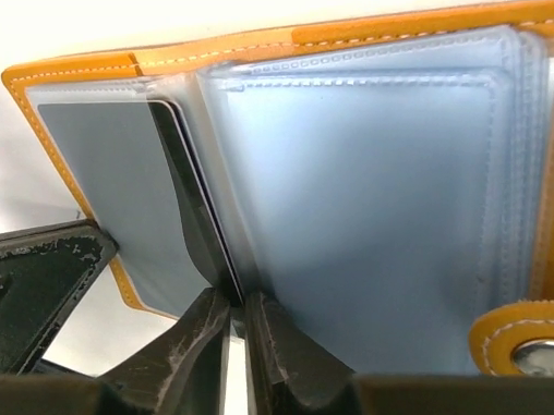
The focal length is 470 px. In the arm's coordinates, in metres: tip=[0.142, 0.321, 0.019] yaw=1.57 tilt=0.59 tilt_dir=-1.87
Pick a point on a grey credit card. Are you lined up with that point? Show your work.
Grey credit card: pixel (113, 188)
Where the gripper would land: (237, 298)
Gap right in the picture ≈ -0.049 m
Gap up in the picture ≈ 0.023 m
Picture right, in the arm's axes = (cos(yaw), sin(yaw)) = (cos(1.57), sin(1.57)) = (0.001, 1.000)
Picture up, in the arm's axes = (-sin(yaw), cos(yaw)) = (-1.000, 0.001)
Move = gap right * picture right + gap up * picture up = -0.049 * (0.001, 1.000) + 0.023 * (-1.000, 0.001) = (-0.023, -0.049) m
New position = tip + move = (0.142, 0.321) + (-0.023, -0.049) = (0.119, 0.272) m
Length of the move = sqrt((-0.023)^2 + (-0.049)^2) = 0.054 m
Lined up (within 0.02 m)? 0.054 >= 0.02, so no
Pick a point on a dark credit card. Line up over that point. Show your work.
Dark credit card: pixel (192, 194)
Where the gripper would land: (237, 298)
Gap right in the picture ≈ -0.015 m
Gap up in the picture ≈ 0.035 m
Picture right, in the arm's axes = (cos(yaw), sin(yaw)) = (cos(1.57), sin(1.57)) = (0.001, 1.000)
Picture up, in the arm's axes = (-sin(yaw), cos(yaw)) = (-1.000, 0.001)
Move = gap right * picture right + gap up * picture up = -0.015 * (0.001, 1.000) + 0.035 * (-1.000, 0.001) = (-0.035, -0.015) m
New position = tip + move = (0.142, 0.321) + (-0.035, -0.015) = (0.107, 0.306) m
Length of the move = sqrt((-0.035)^2 + (-0.015)^2) = 0.038 m
Already lined up (within 0.02 m)? 0.038 >= 0.02, so no
